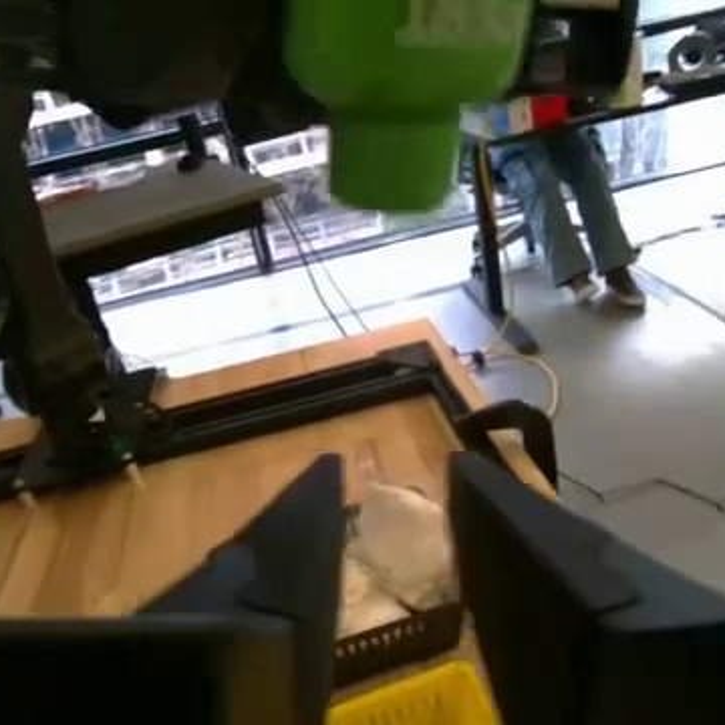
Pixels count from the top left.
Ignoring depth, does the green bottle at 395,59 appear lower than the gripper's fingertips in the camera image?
No.

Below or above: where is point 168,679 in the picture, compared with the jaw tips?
Below.

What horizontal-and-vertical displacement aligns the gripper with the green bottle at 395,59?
Left by 0.3 centimetres / up by 6.4 centimetres.

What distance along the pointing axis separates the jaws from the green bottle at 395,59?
1.1 centimetres.

